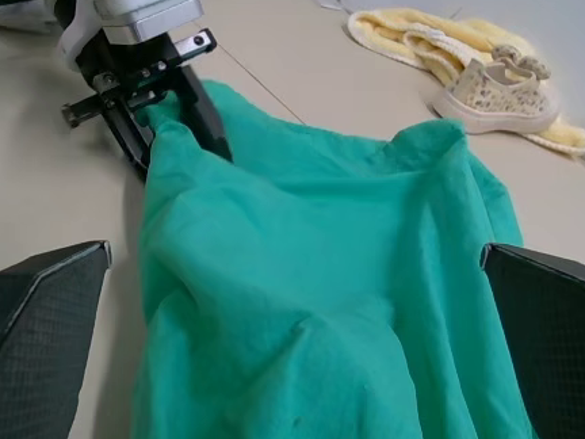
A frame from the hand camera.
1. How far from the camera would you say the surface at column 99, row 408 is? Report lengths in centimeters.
roughly 17.1 cm
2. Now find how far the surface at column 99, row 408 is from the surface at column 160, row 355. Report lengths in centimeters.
roughly 2.5 cm
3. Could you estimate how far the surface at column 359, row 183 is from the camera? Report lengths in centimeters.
roughly 35.8 cm
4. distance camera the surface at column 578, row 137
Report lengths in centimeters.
roughly 68.5 cm
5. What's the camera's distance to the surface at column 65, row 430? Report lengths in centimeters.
roughly 8.0 cm
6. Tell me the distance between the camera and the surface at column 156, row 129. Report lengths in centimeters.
roughly 30.4 cm
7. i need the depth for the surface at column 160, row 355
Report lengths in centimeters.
roughly 17.6 cm
